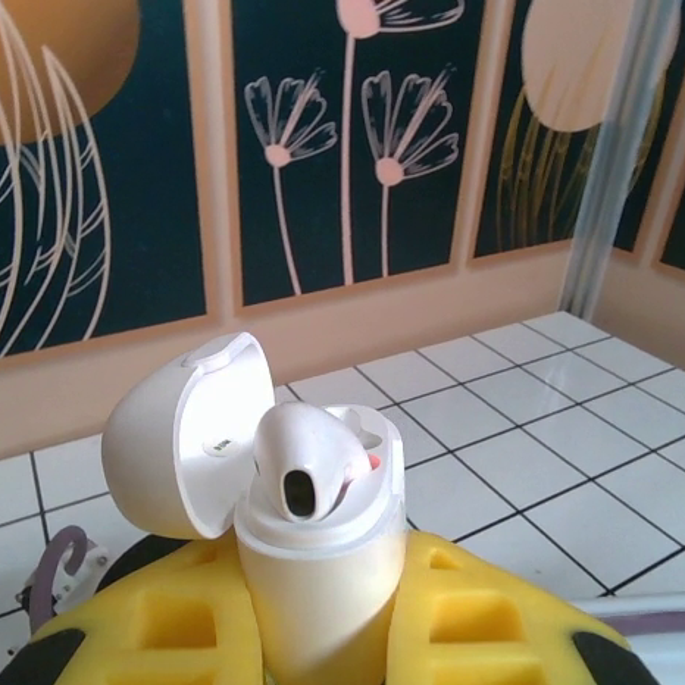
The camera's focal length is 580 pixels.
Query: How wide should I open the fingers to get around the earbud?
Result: 13 millimeters
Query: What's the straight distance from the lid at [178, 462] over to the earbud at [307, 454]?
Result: 16 millimeters
